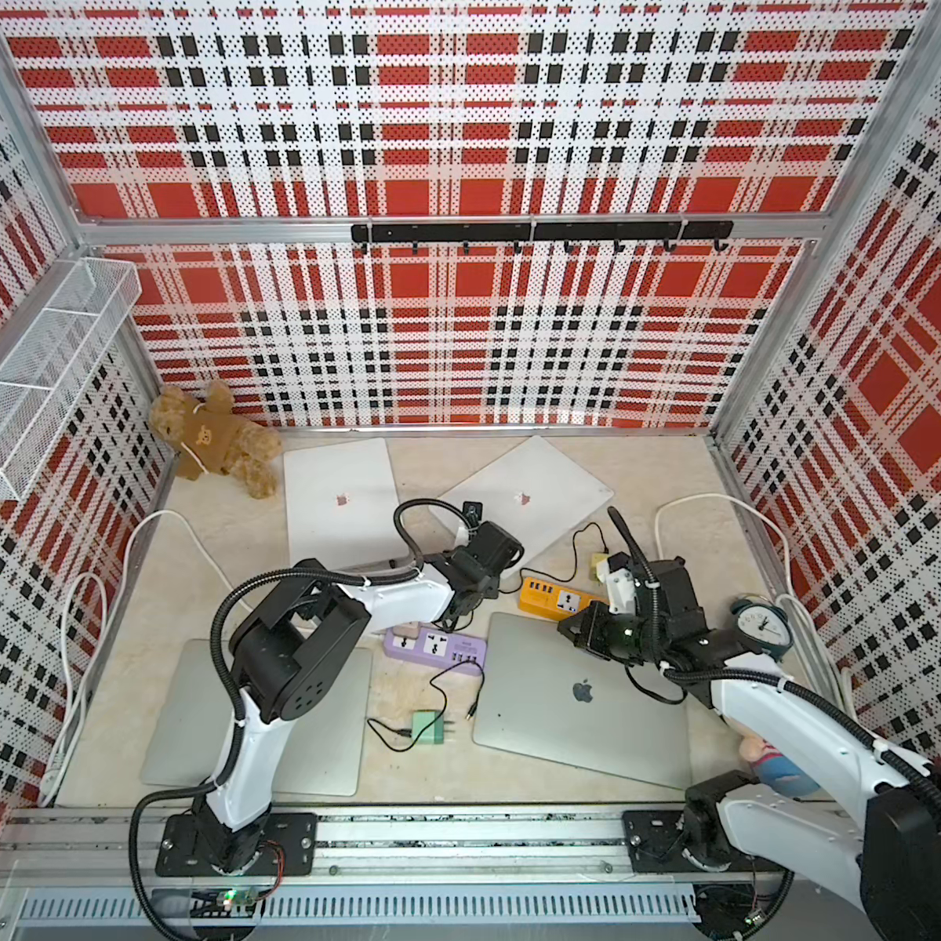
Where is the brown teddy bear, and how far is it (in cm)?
(207, 434), 111.7 cm
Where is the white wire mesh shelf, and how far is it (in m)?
(12, 423), 0.722 m
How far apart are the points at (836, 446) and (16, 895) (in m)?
1.339
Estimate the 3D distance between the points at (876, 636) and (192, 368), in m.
1.265
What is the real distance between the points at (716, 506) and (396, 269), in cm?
74.8
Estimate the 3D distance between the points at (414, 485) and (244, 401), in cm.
40.8
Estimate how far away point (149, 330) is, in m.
1.075
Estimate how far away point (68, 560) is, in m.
0.912
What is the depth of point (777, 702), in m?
0.533
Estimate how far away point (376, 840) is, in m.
0.765
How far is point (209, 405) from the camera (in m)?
1.119
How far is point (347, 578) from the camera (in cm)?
56.8
